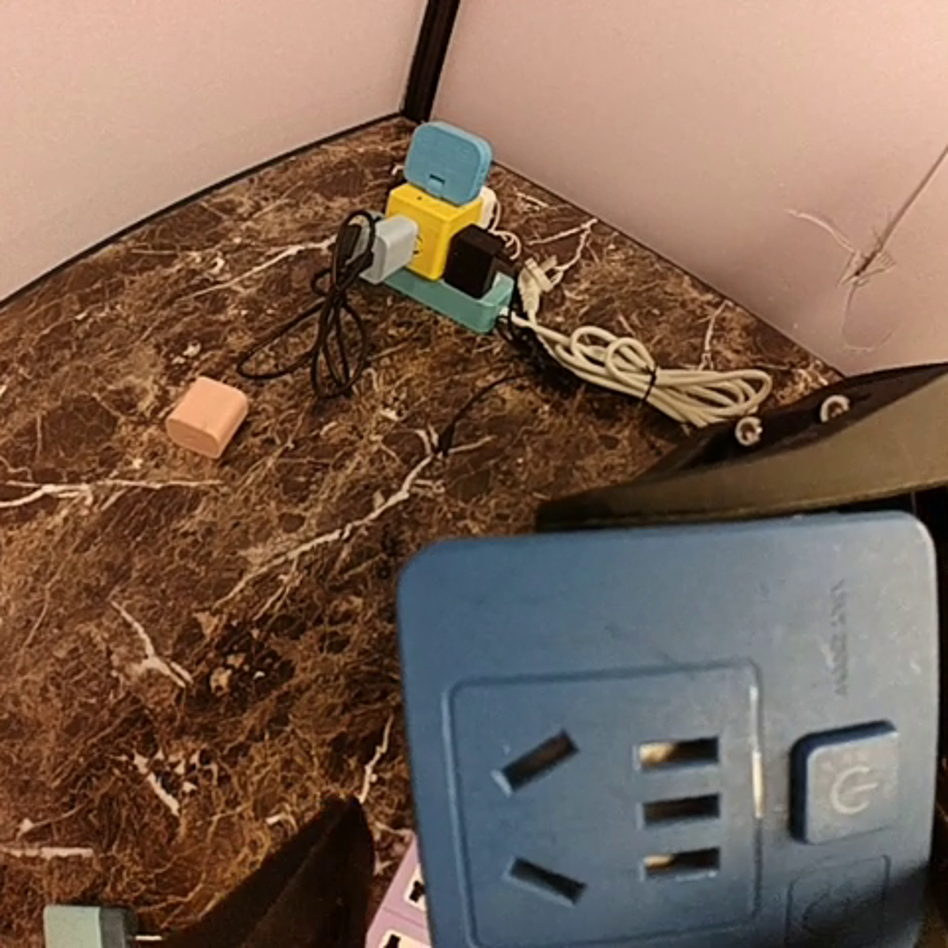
The left/right displacement of the purple power strip relative to the tool tip is 2 centimeters to the left.
